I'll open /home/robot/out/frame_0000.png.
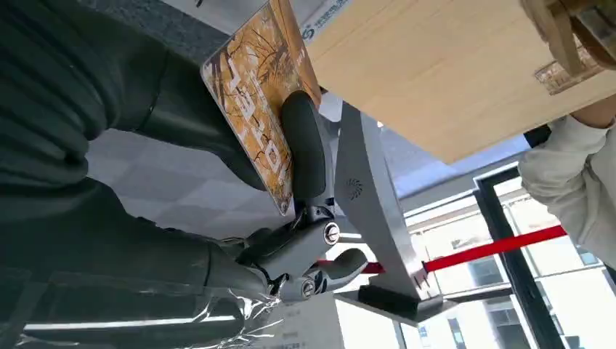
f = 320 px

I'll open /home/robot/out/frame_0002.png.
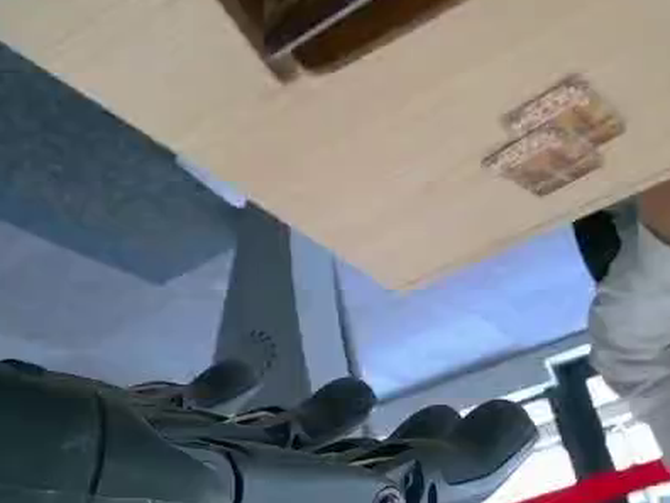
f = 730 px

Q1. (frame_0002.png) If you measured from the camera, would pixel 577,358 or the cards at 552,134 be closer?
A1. the cards at 552,134

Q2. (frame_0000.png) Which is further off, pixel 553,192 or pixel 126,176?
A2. pixel 126,176

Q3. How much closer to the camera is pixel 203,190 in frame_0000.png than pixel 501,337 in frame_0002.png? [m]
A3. 0.94 metres

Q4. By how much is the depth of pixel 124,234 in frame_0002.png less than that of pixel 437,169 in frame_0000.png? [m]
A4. 1.07 metres

